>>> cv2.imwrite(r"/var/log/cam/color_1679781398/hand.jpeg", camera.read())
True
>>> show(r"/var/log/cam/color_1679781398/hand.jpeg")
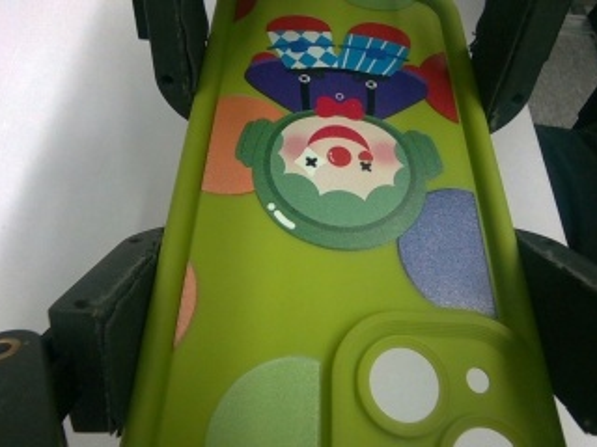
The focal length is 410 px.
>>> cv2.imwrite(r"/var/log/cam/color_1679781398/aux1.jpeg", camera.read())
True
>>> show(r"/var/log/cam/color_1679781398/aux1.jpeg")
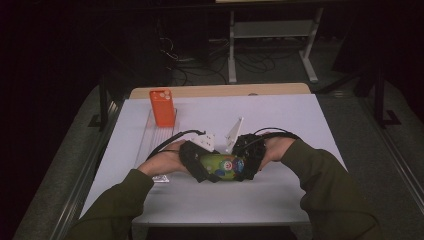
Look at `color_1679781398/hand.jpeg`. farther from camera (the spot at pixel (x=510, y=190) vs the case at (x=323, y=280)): the spot at pixel (x=510, y=190)
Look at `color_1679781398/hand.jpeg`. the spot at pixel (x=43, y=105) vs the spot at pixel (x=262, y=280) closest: the spot at pixel (x=262, y=280)
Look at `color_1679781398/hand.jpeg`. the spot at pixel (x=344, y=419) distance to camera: 2.5 inches
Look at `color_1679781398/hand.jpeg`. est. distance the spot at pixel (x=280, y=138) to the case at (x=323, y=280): 1.3 inches
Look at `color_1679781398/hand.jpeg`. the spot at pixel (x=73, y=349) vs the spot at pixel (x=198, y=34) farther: the spot at pixel (x=198, y=34)
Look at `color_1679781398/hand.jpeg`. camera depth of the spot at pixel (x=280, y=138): 3.6 inches
